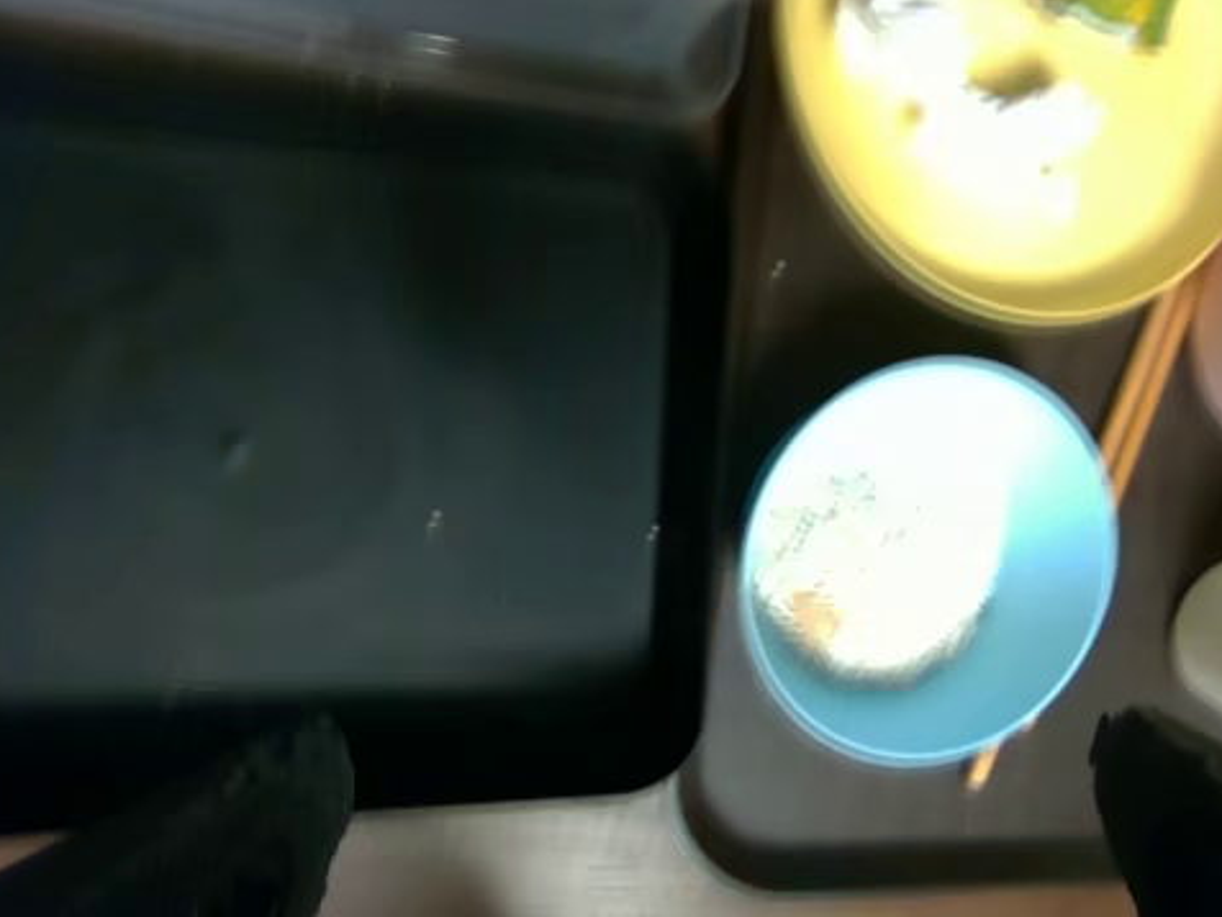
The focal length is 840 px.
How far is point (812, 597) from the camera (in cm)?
27.5
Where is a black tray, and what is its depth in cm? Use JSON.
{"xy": [309, 314], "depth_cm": 23.6}
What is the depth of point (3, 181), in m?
0.215
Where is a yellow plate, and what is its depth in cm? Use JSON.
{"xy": [1192, 96], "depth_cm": 29.2}
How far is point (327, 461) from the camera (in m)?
0.242
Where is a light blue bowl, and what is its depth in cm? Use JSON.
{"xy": [925, 723], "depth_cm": 26.9}
